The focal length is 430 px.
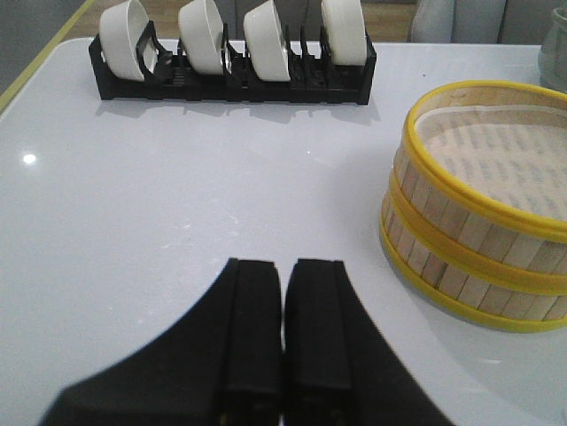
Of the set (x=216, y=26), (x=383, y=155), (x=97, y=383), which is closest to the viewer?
(x=97, y=383)

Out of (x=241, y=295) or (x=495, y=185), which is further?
(x=495, y=185)

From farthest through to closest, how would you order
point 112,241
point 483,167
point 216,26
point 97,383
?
point 216,26 > point 112,241 > point 483,167 > point 97,383

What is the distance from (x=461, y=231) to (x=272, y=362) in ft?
1.009

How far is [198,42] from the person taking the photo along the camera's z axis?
619mm

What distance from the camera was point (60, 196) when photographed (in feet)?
1.617

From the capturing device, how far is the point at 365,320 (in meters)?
0.091

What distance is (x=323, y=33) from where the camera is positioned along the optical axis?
680 millimetres

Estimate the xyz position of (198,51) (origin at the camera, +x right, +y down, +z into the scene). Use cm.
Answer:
(-12.3, -20.3, 62.7)

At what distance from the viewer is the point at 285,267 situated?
431mm

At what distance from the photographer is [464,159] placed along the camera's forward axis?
16.43 inches

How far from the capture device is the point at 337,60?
2.145 ft

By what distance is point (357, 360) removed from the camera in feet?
0.257

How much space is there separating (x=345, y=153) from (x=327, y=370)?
0.517m

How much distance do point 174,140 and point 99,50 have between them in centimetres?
17.5

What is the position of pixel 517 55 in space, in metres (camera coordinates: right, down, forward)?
(0.445, -0.262, 0.835)

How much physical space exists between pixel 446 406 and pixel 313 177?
0.288 metres

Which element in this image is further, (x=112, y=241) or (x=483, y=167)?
(x=112, y=241)

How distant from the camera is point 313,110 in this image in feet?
2.162

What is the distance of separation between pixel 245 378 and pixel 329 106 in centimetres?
62.1

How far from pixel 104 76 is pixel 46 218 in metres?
0.258

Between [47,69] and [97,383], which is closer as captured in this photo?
[97,383]

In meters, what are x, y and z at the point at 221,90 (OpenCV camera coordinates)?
(-0.094, -0.154, 0.655)
